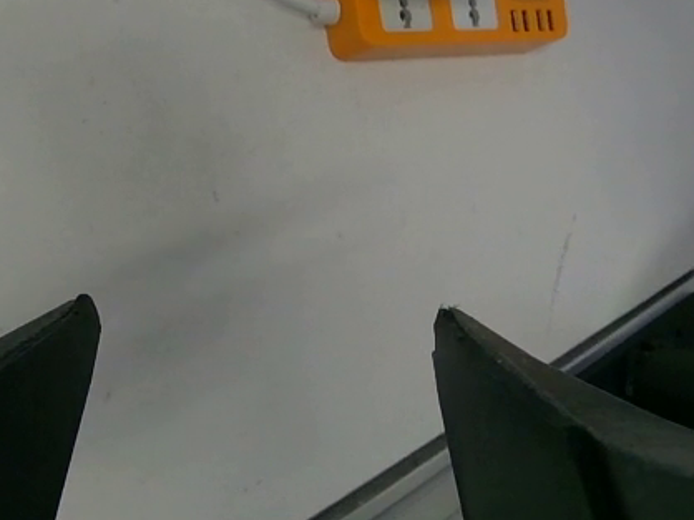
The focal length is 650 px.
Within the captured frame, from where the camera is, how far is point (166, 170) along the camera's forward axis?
0.307m

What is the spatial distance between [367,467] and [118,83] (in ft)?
0.807

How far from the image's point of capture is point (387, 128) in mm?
377

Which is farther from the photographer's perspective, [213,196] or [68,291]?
[213,196]

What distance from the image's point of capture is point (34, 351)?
10.9 centimetres

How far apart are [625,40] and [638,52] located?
17mm

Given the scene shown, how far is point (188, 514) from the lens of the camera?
317 mm

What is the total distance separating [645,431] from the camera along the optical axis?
85mm

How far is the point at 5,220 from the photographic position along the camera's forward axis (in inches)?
10.57

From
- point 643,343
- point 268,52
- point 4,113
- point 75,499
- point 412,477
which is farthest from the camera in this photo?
point 643,343

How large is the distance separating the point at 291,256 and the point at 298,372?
62 millimetres

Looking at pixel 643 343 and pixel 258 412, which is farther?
pixel 643 343

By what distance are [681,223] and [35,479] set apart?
0.531m

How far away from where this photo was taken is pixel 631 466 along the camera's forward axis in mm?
68

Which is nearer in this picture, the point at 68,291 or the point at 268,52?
the point at 68,291

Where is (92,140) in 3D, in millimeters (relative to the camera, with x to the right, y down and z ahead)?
(-117, -55, 287)

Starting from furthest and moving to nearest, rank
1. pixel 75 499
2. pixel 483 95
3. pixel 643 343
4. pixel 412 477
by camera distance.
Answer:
pixel 643 343, pixel 483 95, pixel 412 477, pixel 75 499

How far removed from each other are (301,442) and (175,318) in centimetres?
9.9

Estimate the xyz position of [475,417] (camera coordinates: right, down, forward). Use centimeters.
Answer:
(2.3, 2.8, 12.0)

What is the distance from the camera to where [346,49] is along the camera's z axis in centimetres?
34.7

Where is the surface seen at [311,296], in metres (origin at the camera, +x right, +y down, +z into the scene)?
(-0.020, 0.020, 0.352)

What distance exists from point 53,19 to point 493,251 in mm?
287

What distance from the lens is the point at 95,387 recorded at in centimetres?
29.1
